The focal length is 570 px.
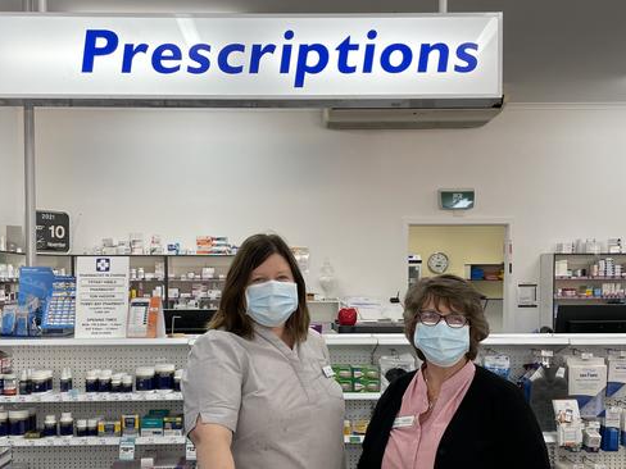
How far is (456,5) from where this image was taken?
5136 mm

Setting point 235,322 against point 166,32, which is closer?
point 235,322

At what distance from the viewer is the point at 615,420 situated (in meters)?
2.90

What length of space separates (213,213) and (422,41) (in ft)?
18.3

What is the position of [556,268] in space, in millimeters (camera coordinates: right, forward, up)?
(3287, 7897, -461)

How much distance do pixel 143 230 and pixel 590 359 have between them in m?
6.13

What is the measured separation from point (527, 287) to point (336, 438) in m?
7.18

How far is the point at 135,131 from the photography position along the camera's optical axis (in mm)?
7774

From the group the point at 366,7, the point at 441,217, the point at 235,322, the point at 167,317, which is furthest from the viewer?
the point at 441,217

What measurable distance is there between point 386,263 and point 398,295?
1.55ft

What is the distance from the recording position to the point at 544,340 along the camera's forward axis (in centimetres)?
302

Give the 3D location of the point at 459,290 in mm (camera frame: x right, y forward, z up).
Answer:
(460, 1815, -175)

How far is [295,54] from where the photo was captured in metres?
2.63

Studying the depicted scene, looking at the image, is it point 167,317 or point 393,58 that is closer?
point 393,58

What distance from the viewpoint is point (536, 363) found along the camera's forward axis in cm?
299

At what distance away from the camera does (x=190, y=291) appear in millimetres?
7587

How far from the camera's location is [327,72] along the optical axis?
2647mm

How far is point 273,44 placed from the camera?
263 centimetres

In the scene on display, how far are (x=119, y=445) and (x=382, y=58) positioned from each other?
89.9 inches

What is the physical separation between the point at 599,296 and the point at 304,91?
22.5 feet

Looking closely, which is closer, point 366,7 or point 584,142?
point 366,7

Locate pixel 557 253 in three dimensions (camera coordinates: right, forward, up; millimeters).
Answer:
(3295, 7874, -251)

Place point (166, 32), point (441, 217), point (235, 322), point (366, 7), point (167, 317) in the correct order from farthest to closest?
point (441, 217), point (366, 7), point (167, 317), point (166, 32), point (235, 322)
